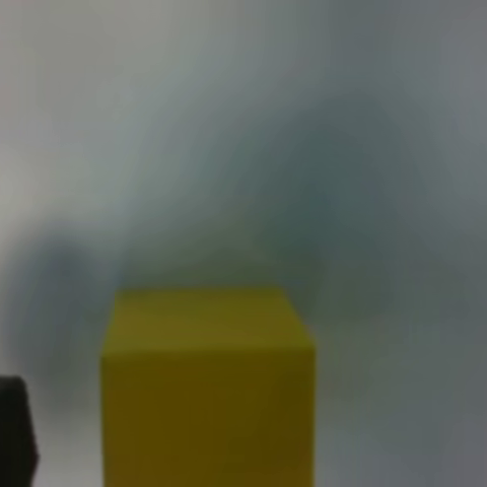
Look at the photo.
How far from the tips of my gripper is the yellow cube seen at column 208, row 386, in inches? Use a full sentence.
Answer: Right now, the yellow cube seen at column 208, row 386 is 0.6 inches from the gripper tips.
